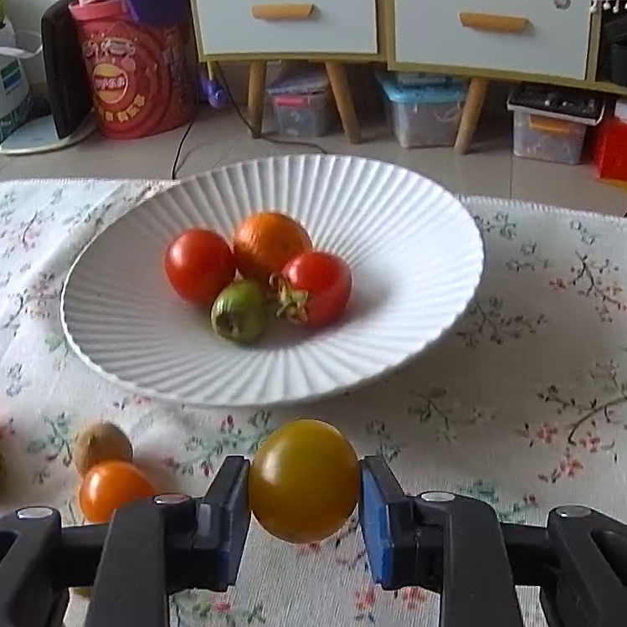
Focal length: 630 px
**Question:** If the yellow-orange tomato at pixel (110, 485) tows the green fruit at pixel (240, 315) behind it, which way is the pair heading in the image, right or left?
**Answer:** left

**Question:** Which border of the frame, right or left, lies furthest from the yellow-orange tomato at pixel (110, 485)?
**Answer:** right

